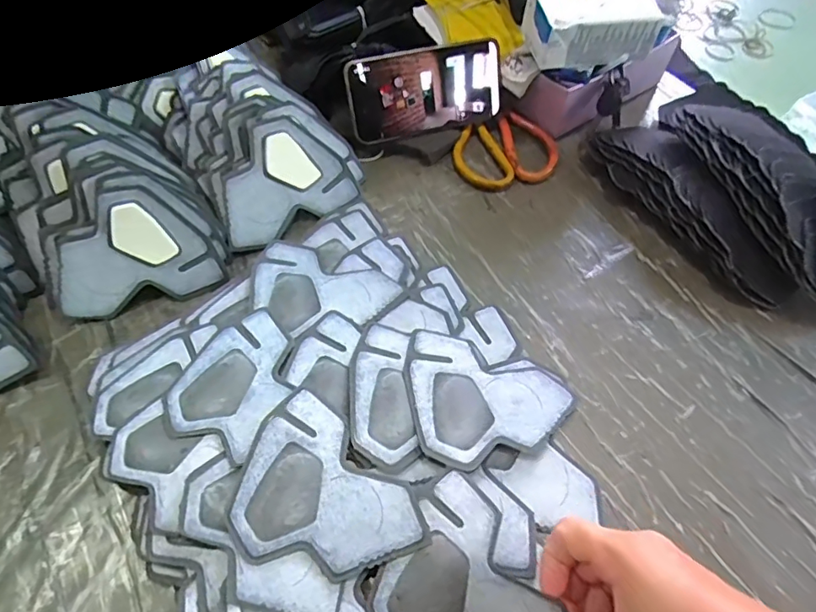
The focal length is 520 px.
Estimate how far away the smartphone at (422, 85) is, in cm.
51.3
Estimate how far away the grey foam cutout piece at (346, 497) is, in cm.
33.0
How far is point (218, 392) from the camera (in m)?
0.373
